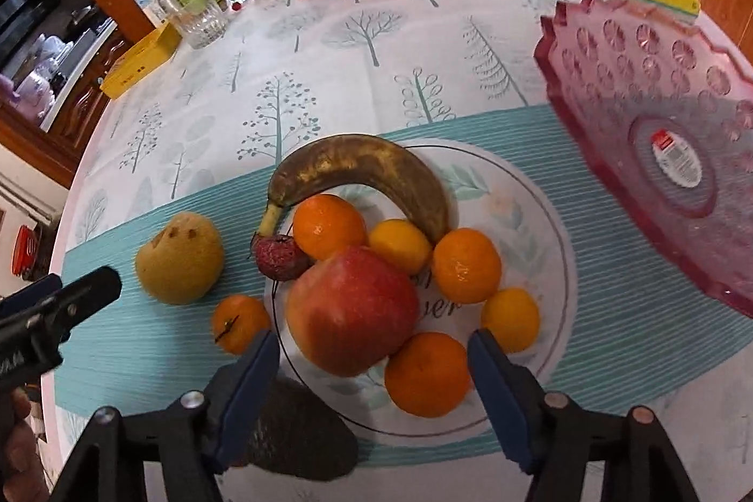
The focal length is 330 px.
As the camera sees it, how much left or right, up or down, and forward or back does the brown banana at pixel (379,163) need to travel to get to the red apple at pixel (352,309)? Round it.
1 in to the left, 3 in down, 2 in back.
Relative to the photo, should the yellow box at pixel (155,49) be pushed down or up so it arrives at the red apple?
Down.
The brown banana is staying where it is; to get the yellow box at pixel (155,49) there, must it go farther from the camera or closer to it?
Closer.
